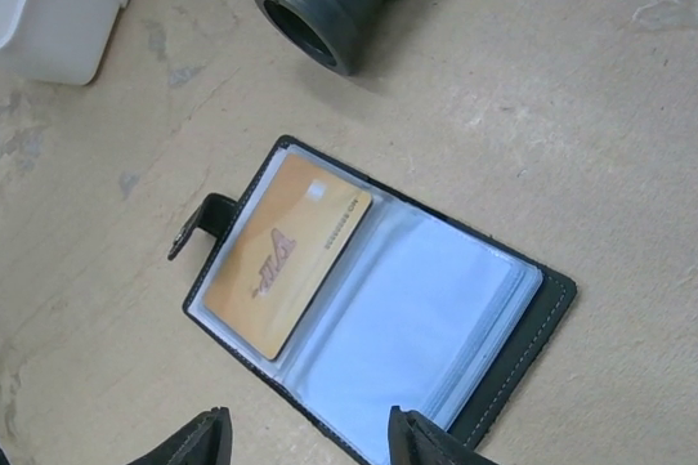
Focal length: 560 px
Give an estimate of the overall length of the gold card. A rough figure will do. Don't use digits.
eighty-six millimetres

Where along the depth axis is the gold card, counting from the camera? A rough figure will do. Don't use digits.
two hundred fifty-seven millimetres

